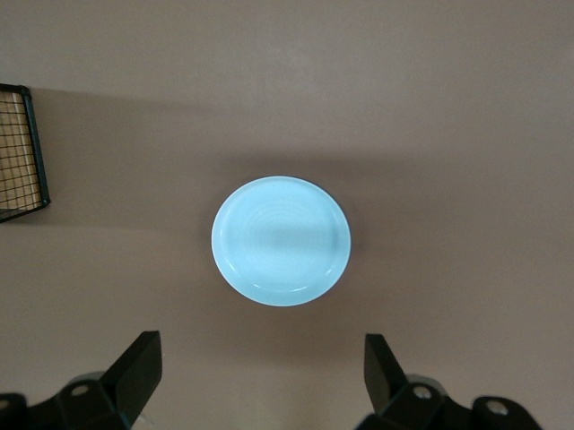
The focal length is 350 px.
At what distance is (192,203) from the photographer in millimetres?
472

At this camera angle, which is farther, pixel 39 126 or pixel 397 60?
pixel 39 126

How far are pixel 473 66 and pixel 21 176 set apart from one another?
582mm

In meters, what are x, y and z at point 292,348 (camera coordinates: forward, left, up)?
(0.529, -0.005, -0.201)

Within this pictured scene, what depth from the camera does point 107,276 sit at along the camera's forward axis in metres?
0.511

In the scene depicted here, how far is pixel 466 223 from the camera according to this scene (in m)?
0.458

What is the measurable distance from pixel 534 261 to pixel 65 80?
0.659 meters

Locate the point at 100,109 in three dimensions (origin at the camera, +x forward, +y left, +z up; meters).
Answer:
(0.442, 0.242, 0.137)

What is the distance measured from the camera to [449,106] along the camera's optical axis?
41.8 cm

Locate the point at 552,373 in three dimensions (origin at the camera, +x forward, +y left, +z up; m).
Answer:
(0.516, -0.395, -0.235)

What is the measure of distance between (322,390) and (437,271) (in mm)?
260

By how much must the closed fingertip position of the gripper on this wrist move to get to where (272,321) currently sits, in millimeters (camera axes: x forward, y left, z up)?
(354, 15, -97)

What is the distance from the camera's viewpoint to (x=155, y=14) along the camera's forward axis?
0.406 metres

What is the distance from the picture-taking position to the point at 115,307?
1.724 ft

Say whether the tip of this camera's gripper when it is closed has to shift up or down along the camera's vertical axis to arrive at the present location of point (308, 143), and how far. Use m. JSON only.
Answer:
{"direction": "up", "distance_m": 0.152}

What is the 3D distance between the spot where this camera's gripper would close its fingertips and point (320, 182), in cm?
31.3

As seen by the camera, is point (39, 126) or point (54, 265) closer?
point (39, 126)

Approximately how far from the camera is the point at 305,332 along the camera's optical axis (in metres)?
0.521

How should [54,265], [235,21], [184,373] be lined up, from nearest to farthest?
[235,21]
[54,265]
[184,373]

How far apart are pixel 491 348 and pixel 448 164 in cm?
29.0

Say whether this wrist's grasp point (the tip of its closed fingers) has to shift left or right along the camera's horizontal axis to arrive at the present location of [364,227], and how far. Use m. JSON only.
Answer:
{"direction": "right", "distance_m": 0.112}

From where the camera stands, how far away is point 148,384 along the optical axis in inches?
5.40

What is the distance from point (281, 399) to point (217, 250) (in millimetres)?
278

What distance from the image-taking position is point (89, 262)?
0.506m

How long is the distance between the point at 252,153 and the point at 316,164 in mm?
83

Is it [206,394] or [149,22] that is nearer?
[149,22]

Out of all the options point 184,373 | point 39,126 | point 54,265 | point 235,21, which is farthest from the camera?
point 184,373
